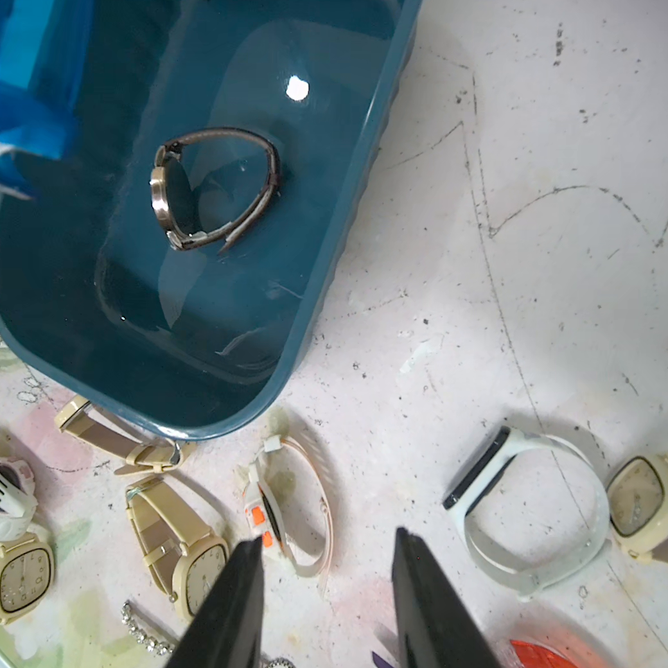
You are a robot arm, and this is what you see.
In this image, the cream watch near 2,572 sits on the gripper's left.
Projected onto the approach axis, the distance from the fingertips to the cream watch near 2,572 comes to 0.094 metres.
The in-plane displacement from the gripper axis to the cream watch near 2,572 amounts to 0.183 metres left and 0.142 metres down.
